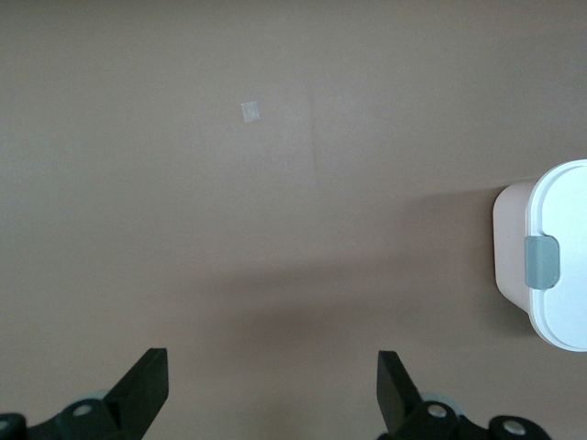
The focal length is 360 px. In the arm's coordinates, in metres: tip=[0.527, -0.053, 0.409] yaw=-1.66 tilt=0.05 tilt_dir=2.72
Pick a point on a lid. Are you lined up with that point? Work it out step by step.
Lid: pixel (557, 205)
Where the gripper would land: (294, 228)
Gap right in the picture ≈ 0.319 m
Gap up in the picture ≈ 0.044 m
Picture right, in the arm's axes = (cos(yaw), sin(yaw)) = (cos(-1.66), sin(-1.66)) = (-0.089, -0.996)
Picture up, in the arm's axes = (-sin(yaw), cos(yaw)) = (0.996, -0.089)
Move = gap right · picture right + gap up · picture up = 0.319 · (-0.089, -0.996) + 0.044 · (0.996, -0.089) = (0.015, -0.322) m
Goal = tip + move = (0.527, -0.053) + (0.015, -0.322) = (0.542, -0.375) m
Distance to move = √(0.015² + (-0.322)²) = 0.322 m
Lined up (within 0.02 m)? 0.322 ≥ 0.02, so no
